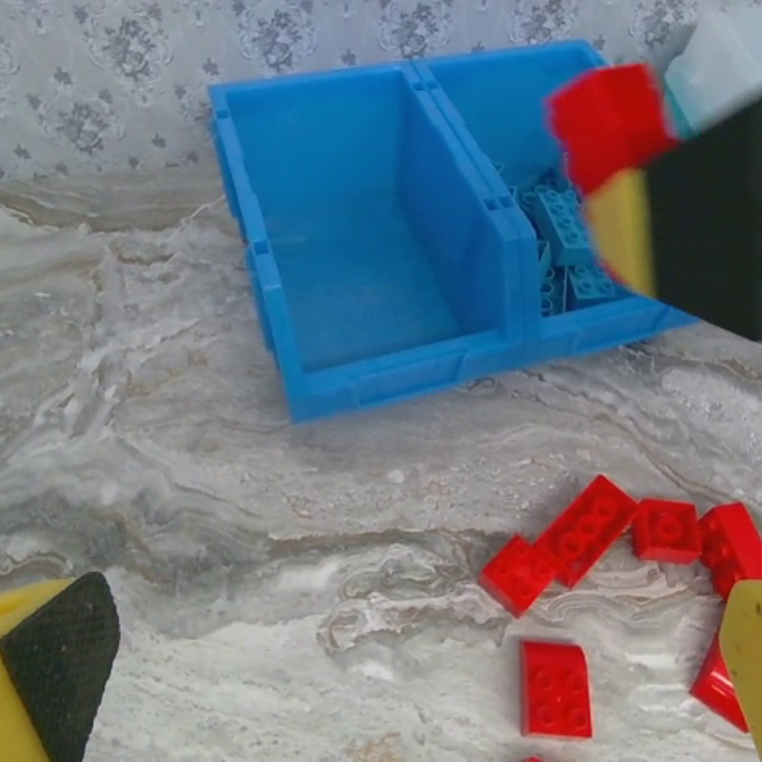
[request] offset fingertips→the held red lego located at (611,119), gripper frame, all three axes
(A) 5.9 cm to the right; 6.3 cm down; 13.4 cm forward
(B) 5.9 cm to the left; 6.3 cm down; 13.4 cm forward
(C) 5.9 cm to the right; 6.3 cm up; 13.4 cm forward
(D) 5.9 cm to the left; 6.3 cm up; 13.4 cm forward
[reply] (C)
